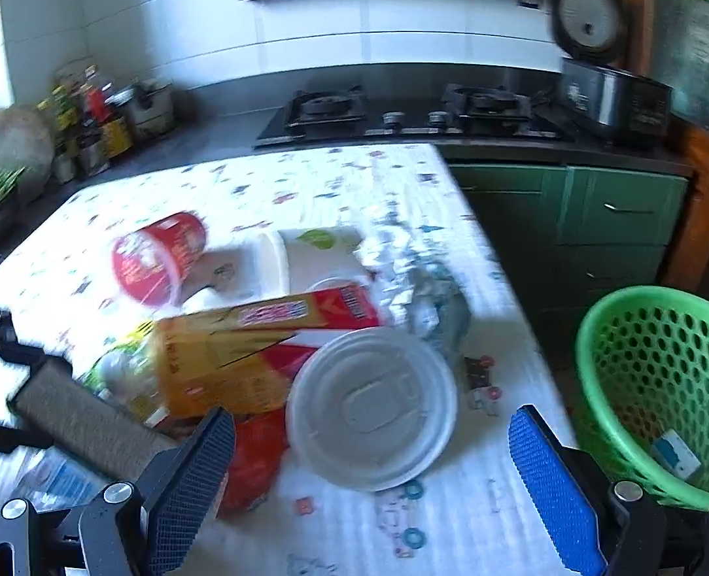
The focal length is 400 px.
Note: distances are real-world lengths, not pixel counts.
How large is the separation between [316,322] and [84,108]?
3.676ft

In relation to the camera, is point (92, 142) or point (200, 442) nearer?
point (200, 442)

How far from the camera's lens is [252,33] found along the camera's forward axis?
1063mm

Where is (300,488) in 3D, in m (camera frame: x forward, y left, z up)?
(0.220, 0.033, -0.120)

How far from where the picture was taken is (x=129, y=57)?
106.3 centimetres

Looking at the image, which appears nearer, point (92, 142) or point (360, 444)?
point (360, 444)

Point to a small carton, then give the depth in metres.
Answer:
[675, 455], 0.332 metres

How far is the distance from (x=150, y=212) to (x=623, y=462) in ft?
2.226

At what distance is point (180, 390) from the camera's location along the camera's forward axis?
20.8cm

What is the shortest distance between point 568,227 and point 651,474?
0.791m

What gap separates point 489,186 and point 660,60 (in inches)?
32.10

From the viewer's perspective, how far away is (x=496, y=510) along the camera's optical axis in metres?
0.196

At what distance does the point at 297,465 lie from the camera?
0.233 metres

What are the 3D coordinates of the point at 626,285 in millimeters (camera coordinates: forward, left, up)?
(977, -789, 15)

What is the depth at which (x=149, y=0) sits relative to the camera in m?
0.947

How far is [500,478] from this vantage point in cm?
21.2

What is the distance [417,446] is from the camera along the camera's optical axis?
0.228 meters

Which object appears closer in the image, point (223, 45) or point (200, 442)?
point (200, 442)
